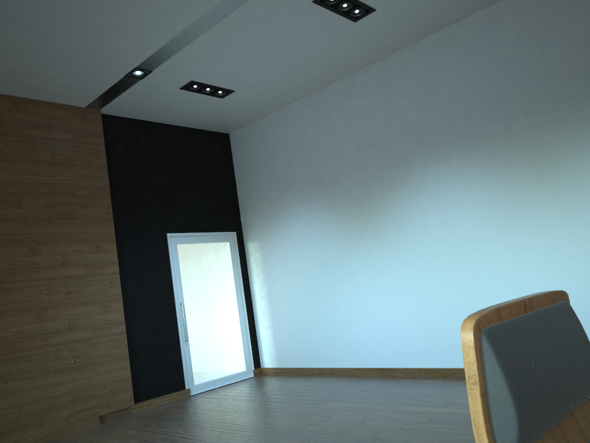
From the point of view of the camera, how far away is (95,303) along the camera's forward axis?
5.89 m

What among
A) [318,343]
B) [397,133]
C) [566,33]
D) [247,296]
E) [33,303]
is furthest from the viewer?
[247,296]

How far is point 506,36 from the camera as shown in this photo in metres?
5.03

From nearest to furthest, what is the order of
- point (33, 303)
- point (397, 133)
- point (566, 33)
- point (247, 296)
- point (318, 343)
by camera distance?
point (566, 33) < point (33, 303) < point (397, 133) < point (318, 343) < point (247, 296)

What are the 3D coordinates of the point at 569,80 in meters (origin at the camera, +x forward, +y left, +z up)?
(4.66, -2.51, 1.50)

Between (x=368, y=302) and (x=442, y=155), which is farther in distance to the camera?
(x=368, y=302)

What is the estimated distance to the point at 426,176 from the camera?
18.6 feet

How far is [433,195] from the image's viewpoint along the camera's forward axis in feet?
18.5

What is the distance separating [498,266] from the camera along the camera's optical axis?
5.17 meters

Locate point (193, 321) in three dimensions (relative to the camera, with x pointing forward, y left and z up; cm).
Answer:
(696, 138, -104)

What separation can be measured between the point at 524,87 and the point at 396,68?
1.51m

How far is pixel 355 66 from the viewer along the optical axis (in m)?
6.13

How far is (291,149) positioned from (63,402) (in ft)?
13.7

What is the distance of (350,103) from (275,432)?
399cm

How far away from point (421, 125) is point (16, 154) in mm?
4437

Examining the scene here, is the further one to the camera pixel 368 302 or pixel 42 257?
pixel 368 302

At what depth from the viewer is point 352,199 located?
6380 mm

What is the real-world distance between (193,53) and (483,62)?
9.72 feet

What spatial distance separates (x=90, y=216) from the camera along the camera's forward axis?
19.7 feet

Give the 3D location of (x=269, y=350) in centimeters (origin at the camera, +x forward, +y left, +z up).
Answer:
(751, 38, -155)

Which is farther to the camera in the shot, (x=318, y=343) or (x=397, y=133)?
(x=318, y=343)

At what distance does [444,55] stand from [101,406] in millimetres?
5401

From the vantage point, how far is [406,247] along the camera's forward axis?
5.88 metres
